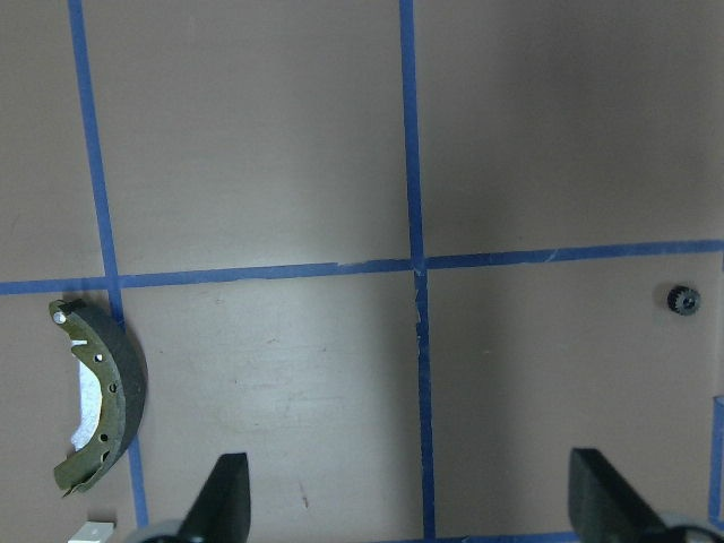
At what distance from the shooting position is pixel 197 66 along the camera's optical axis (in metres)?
0.387

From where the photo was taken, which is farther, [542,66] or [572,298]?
[572,298]

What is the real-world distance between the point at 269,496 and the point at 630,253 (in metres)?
0.352

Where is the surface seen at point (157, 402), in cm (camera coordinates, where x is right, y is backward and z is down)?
(-16.9, -42.9, 10.5)

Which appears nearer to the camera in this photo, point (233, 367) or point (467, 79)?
point (467, 79)

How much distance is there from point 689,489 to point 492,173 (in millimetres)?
315

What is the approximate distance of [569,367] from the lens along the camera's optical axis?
42.3 centimetres

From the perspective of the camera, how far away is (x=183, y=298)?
0.415 m

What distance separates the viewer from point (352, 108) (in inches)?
15.43

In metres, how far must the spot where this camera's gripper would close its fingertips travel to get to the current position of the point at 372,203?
0.267

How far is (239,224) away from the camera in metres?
0.406

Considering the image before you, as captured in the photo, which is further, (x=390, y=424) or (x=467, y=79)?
(x=390, y=424)

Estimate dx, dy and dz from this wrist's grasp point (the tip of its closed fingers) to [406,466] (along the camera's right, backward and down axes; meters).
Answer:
(0.022, -0.276, 0.103)

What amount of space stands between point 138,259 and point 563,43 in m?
0.360

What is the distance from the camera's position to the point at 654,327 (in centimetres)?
41.7

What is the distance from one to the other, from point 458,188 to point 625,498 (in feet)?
1.006

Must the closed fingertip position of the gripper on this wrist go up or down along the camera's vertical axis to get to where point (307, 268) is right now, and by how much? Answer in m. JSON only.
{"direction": "up", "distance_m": 0.061}

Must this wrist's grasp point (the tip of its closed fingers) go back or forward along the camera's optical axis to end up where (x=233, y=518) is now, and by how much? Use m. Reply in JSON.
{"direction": "back", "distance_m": 0.031}

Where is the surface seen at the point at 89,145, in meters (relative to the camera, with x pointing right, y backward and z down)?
(-0.208, -0.397, -0.097)

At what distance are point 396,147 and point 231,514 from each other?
31.5cm

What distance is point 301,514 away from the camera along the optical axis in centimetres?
44.4

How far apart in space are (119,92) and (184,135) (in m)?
0.057

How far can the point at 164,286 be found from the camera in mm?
414

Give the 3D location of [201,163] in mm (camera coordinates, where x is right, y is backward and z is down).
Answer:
(-124, -398, -84)

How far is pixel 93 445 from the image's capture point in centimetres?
41.7
